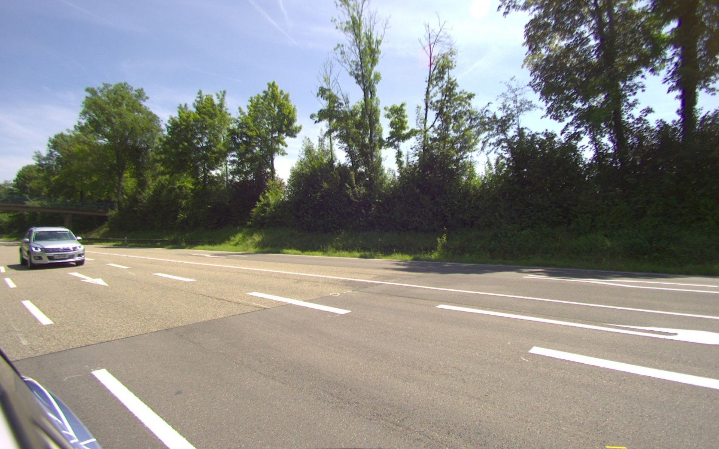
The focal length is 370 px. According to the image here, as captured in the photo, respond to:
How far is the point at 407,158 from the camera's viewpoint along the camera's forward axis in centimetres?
2379

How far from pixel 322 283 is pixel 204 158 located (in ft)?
99.9

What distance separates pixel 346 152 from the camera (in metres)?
26.1

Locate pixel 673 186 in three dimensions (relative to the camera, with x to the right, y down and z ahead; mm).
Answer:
(13006, -1443, 15231)

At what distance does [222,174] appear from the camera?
39109mm

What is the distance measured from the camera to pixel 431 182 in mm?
21537

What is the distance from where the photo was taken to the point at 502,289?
8330 mm

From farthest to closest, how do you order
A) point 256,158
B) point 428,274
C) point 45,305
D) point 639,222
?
point 256,158
point 639,222
point 428,274
point 45,305

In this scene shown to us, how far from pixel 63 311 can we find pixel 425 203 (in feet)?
58.7

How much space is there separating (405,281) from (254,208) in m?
27.7

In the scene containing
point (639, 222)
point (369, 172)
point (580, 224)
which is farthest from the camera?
point (369, 172)

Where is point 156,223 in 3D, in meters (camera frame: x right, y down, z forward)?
(-24.31, 0.05, 45.98)

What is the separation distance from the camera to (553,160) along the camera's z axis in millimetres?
18016

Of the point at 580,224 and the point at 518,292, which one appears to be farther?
the point at 580,224

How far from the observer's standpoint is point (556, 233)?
1705 centimetres

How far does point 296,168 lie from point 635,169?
2411cm

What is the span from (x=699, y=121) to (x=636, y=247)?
21.2ft

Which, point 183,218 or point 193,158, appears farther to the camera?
point 183,218

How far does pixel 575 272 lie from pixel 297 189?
21.7m

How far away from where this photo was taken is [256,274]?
11.9m

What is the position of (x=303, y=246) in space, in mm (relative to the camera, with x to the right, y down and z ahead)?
(-3555, 1570, 26545)

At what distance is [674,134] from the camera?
15920 mm
